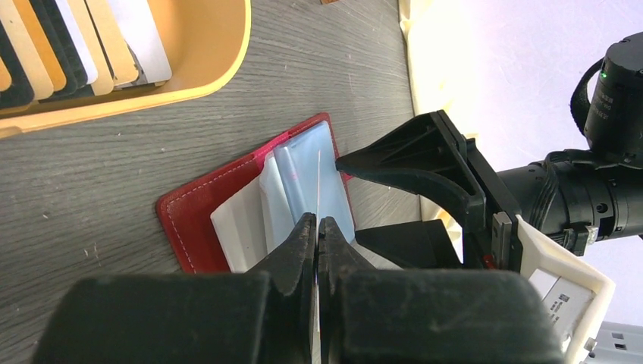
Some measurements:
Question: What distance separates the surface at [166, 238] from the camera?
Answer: 0.132 metres

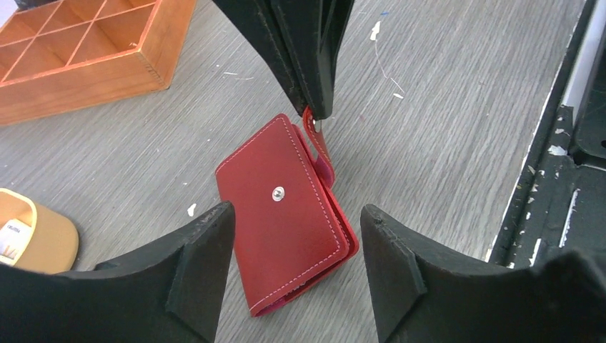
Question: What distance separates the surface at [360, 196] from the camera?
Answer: 0.207 metres

